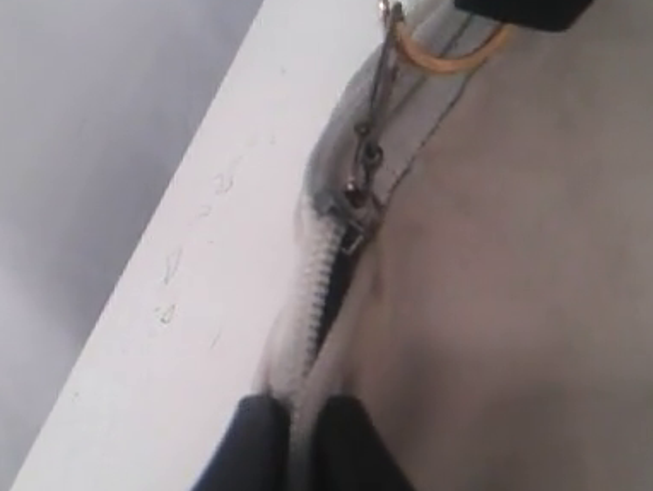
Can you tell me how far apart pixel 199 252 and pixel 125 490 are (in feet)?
0.38

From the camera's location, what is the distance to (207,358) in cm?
37.7

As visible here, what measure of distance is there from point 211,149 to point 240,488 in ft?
1.21

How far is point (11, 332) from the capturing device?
1.346ft

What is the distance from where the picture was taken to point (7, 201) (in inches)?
15.42

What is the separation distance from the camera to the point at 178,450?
14.07 inches

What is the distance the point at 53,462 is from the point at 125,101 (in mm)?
181

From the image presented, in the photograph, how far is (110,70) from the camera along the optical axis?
0.41m

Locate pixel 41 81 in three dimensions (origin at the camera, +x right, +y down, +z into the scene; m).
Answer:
(-0.132, -0.076, 0.386)

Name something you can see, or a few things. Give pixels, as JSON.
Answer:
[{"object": "slider", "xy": [346, 199]}]

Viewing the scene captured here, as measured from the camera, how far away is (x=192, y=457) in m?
0.35

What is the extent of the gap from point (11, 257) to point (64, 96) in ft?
0.27

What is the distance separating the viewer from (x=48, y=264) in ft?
1.37

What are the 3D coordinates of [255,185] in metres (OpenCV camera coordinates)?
(-0.035, -0.030, 0.417)

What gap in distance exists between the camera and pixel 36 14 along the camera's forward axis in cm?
37.4
